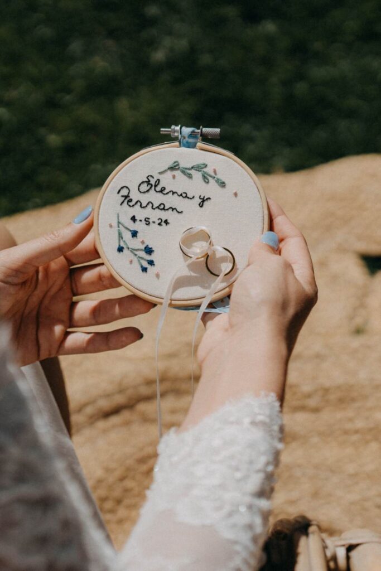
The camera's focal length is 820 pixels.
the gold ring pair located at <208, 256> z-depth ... 0.528 m
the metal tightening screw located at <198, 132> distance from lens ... 0.537 m
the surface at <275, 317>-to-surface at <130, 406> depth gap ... 0.207 m
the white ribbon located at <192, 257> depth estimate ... 0.525 m
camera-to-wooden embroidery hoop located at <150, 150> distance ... 0.545 m
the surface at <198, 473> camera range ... 0.405 m
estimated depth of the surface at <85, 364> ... 0.702 m
